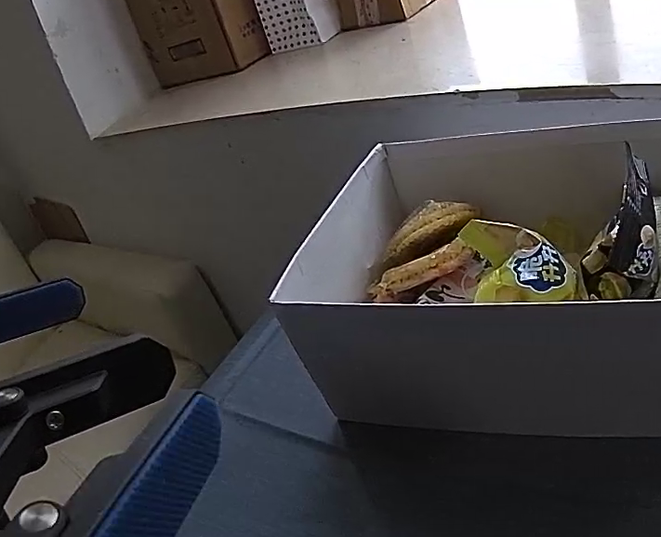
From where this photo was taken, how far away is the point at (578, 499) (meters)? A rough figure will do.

Estimated at 0.30 meters.

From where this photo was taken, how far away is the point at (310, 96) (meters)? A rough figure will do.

Estimated at 0.66 meters.

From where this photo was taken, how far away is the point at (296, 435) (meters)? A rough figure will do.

Estimated at 0.43 meters.

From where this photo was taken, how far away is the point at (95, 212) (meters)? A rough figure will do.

Estimated at 1.13 meters.

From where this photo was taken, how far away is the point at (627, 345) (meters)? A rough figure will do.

Estimated at 0.27 meters.

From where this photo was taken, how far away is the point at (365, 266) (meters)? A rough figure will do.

Estimated at 0.47 meters.

